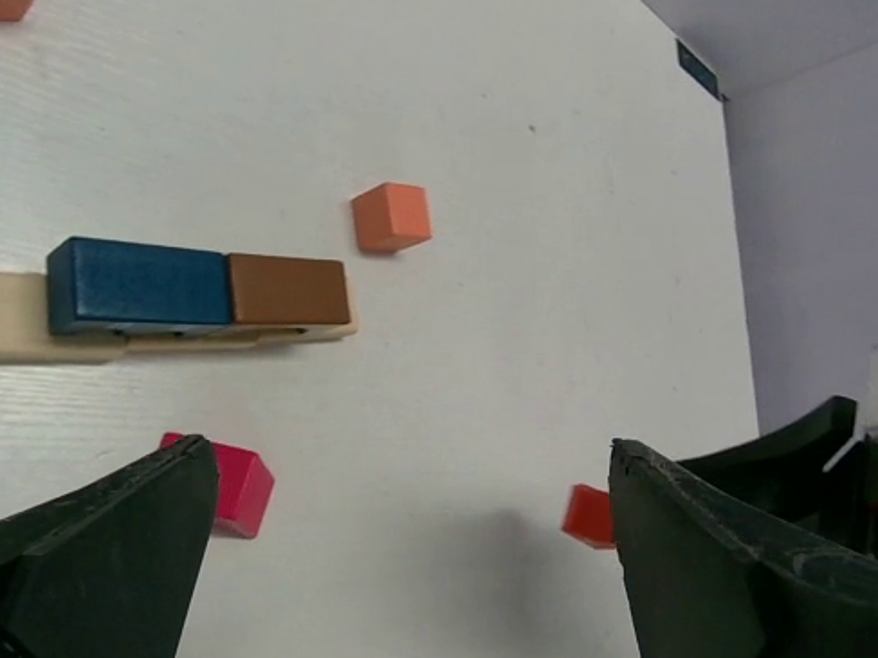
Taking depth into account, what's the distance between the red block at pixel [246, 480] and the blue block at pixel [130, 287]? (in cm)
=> About 9.0 centimeters.
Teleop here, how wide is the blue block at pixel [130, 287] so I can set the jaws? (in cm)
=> About 3.2 centimeters.
